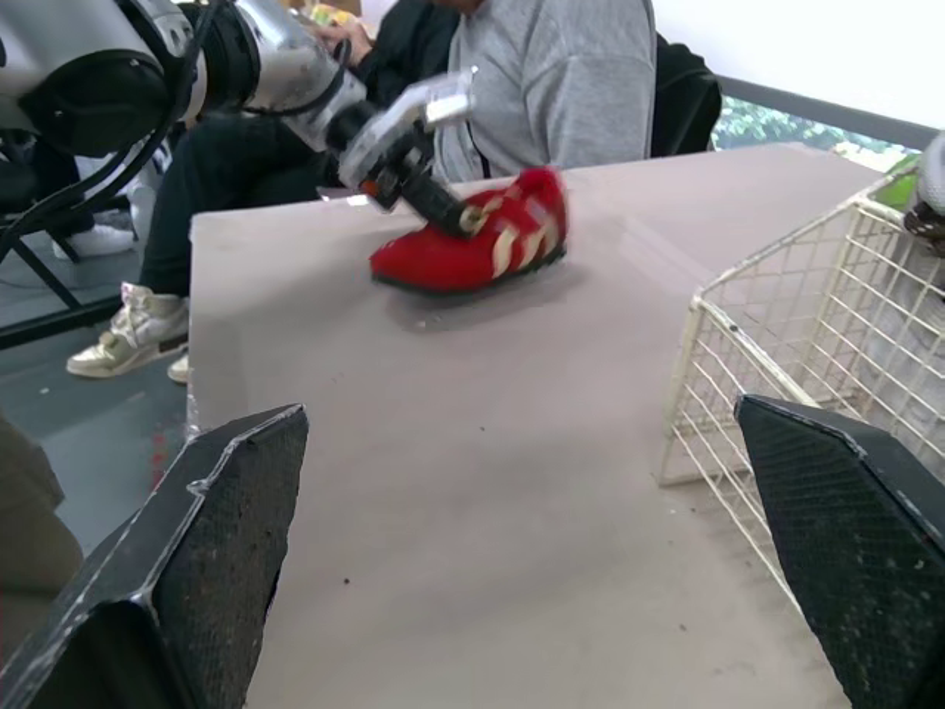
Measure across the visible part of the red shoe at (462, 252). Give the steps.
Physical size ≈ 14.5 cm
Opposite edges: (394, 285), (564, 205)
Size in pixels = √((564 - 394)² + (285 - 205)²) = 188 px
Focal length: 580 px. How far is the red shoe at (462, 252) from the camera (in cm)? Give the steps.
Distance = focal length × physical size / size in pixels = 580 × 14.5 / 188 = 44.7 cm
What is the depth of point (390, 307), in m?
0.410
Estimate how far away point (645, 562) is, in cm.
23.9
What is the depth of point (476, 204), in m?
0.426
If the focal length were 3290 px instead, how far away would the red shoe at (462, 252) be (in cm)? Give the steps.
Distance = focal length × physical size / size in pixels = 3290 × 14.5 / 188 = 253.8 cm
